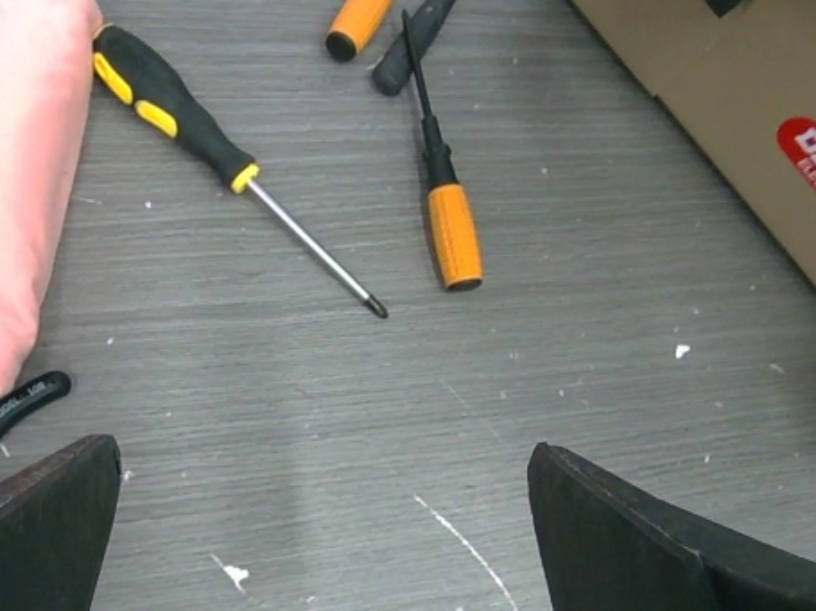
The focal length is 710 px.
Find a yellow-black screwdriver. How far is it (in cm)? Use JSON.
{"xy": [142, 79], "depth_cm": 33.7}
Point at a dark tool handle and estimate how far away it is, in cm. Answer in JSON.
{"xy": [42, 389], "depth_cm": 31.6}
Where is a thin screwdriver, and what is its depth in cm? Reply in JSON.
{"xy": [364, 8], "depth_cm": 37.6}
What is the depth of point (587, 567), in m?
0.116
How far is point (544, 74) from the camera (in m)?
0.417
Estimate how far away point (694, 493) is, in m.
0.388
